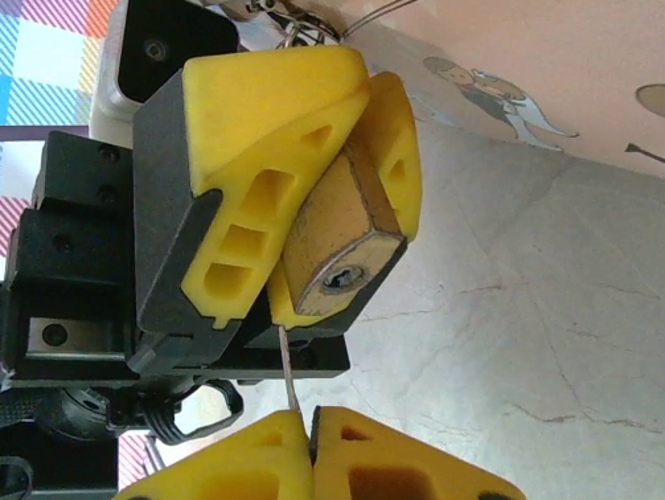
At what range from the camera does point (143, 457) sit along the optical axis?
81.7cm

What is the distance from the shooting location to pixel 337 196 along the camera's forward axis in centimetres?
10.3

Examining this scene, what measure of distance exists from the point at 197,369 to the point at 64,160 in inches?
2.67

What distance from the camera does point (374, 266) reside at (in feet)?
0.357

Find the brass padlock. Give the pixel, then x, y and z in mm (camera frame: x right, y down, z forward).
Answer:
(331, 236), at (0, -3, 102)

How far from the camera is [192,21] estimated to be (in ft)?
0.568

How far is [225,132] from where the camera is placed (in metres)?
0.096

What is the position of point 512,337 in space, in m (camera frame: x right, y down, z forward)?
(0.070, 0.034, 0.205)

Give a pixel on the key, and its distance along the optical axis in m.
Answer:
(286, 356), 0.142 m

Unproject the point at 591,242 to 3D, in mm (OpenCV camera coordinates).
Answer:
(88, -3, 180)

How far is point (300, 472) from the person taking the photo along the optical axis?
0.069 metres

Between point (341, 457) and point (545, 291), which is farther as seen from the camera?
point (545, 291)

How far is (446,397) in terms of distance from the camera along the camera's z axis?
234mm

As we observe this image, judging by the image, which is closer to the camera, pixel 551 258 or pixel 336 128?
pixel 336 128

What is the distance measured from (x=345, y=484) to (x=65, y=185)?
11.0 centimetres

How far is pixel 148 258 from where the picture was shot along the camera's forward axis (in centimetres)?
10.9

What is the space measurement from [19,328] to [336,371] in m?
0.090

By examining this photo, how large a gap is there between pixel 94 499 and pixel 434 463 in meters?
0.203
